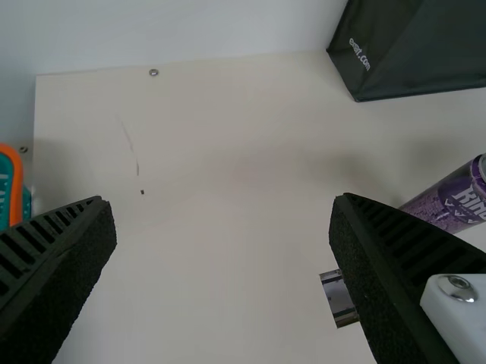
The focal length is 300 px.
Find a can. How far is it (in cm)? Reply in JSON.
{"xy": [455, 198], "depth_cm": 28.7}
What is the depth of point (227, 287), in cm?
33.3
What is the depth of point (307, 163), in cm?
42.3
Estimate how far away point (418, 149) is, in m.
0.460
